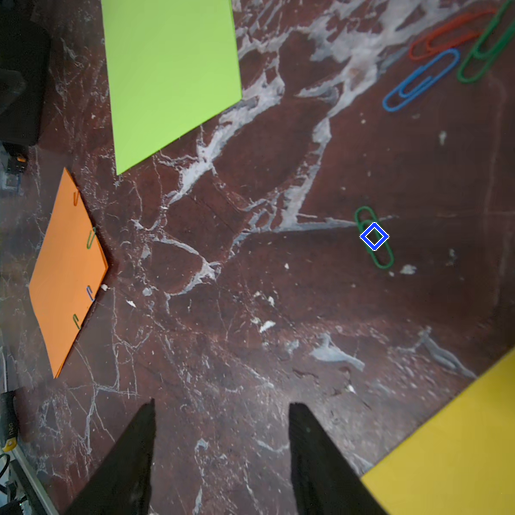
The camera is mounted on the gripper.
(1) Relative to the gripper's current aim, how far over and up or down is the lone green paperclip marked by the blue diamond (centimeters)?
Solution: right 7.0; up 3.5
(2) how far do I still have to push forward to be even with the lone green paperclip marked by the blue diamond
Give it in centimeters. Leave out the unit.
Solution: 6.0
